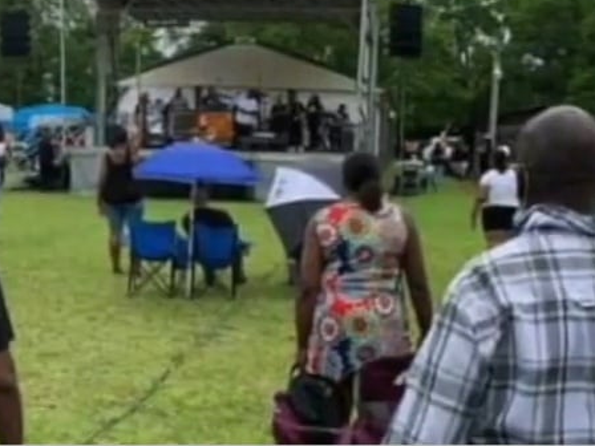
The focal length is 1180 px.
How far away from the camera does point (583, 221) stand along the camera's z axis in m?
1.95

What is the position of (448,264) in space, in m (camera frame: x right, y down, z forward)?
(1.65, 0.46, 13.33)

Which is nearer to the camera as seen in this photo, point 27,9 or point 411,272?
point 411,272

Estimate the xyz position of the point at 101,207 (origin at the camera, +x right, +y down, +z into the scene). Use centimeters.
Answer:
(-198, -15, 1177)

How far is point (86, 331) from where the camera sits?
873cm

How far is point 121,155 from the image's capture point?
11142 mm

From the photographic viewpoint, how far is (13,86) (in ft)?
70.8

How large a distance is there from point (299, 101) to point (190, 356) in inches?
825

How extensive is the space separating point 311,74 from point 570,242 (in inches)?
1060

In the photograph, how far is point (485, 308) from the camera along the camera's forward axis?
188 cm

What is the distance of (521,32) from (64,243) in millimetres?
6475

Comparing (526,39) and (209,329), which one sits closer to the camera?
(209,329)

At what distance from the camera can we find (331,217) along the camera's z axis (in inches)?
192

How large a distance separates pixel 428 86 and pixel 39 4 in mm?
10139

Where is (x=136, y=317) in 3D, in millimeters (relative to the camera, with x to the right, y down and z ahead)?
(-1296, 760, 9392)

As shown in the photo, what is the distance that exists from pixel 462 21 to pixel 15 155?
51.3ft

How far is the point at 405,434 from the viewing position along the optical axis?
6.40 feet

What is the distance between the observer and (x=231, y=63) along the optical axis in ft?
95.8

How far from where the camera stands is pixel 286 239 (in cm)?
912

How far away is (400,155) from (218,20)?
9.51m

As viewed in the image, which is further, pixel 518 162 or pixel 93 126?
pixel 93 126

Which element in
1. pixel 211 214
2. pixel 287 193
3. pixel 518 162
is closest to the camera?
pixel 518 162

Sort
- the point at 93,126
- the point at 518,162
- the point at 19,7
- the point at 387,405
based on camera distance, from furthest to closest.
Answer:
1. the point at 93,126
2. the point at 19,7
3. the point at 387,405
4. the point at 518,162
